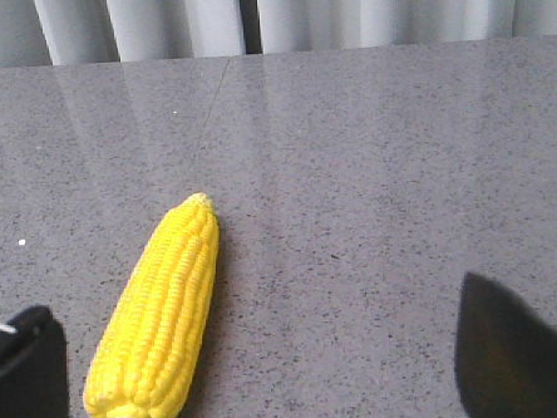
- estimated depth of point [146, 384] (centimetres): 29.4
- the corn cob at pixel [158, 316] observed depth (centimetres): 32.2
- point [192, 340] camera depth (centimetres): 32.7
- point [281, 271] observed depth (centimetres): 41.0
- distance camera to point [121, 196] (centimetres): 49.9
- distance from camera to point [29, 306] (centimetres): 40.0
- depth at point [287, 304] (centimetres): 38.6
